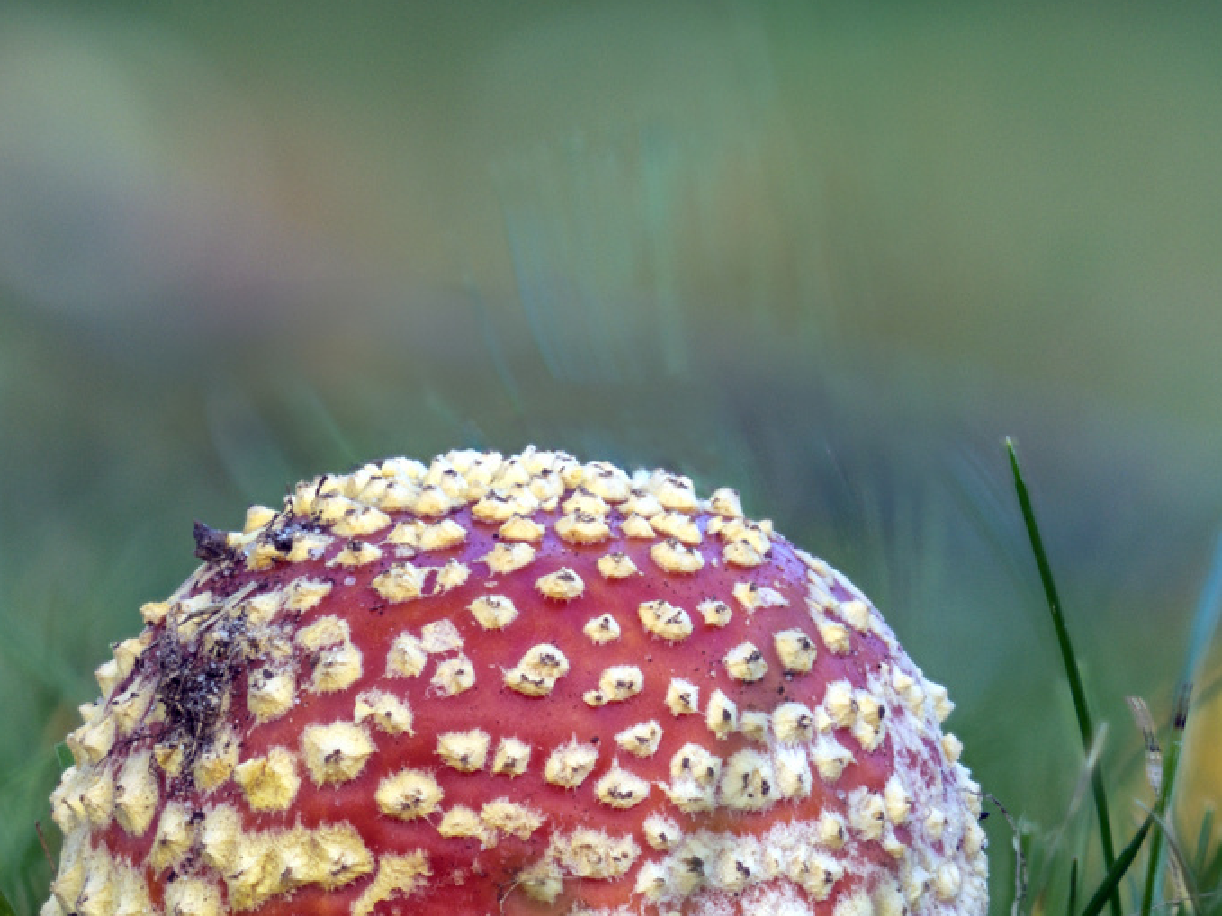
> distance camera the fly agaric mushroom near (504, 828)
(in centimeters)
17.1 centimeters
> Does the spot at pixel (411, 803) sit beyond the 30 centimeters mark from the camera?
No
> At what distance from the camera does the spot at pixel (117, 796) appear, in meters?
0.180 meters
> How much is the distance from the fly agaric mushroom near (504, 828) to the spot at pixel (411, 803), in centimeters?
0.6 centimeters
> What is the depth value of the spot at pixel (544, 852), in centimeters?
17.1 centimeters
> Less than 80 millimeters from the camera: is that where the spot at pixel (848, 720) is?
No
